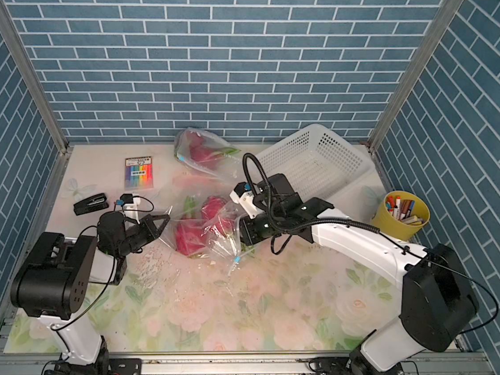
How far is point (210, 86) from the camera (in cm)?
108.2
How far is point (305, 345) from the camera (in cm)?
80.2
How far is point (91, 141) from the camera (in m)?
1.269
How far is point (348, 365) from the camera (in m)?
0.758
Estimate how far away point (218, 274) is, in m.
0.913
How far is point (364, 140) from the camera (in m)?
1.278
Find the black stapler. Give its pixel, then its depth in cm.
(97, 202), 104.1 cm
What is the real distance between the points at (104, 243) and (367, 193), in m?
0.867
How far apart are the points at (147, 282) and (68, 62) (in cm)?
70.2
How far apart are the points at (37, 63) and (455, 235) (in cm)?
129.3
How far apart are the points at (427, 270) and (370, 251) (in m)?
0.080
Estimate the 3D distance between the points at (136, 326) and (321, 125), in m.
0.876
